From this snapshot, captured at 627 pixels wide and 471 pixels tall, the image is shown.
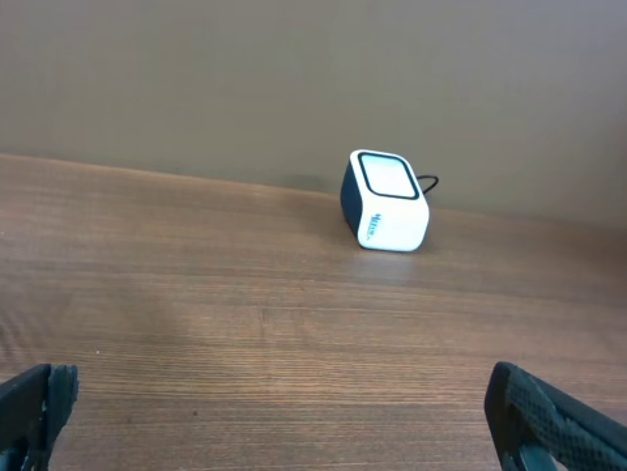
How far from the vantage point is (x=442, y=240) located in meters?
0.61

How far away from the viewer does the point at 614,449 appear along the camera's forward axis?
6.4 cm

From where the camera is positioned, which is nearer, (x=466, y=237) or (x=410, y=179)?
(x=410, y=179)

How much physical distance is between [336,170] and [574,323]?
1.206ft

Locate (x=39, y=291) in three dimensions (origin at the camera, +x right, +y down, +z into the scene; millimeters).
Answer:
(-232, 47, 339)

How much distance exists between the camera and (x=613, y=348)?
47.2 cm

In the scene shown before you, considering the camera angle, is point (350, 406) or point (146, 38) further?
point (146, 38)

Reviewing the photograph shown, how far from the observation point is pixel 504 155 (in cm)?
71.3

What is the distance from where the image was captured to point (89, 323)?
0.32 meters

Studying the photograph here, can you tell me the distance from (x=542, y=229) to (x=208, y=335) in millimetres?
619

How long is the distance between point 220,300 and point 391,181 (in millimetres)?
280

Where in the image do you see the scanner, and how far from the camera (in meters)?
(385, 219), 0.521 meters

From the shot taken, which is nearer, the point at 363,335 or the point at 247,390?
the point at 247,390

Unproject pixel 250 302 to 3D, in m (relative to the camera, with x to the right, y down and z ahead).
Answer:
(-0.060, 0.063, 0.394)

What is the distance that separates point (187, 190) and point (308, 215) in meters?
0.17

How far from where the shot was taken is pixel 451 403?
0.35 m

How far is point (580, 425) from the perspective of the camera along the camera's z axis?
0.231ft

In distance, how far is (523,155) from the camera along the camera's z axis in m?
0.72
